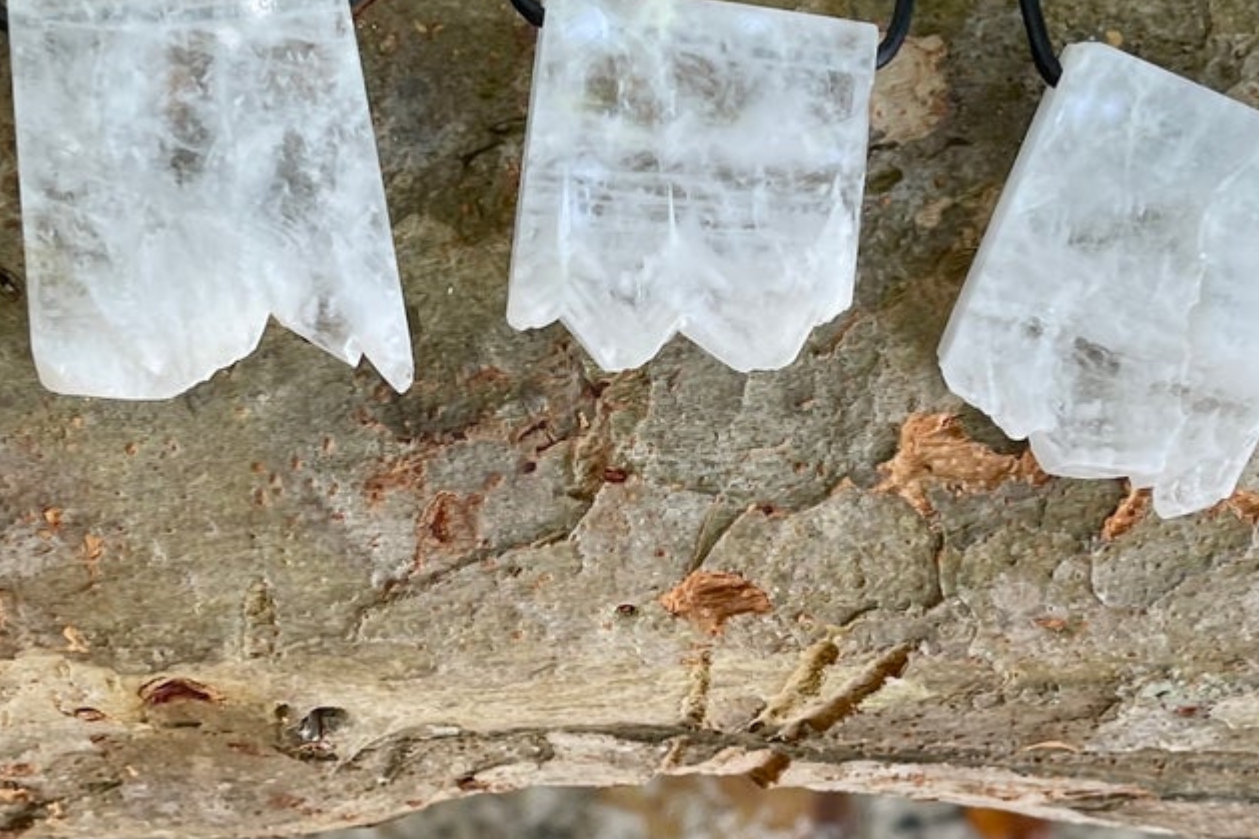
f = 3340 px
> From this vantage point, how far off is the raw quartz pendant at [1145, 281]?
33.8 cm.
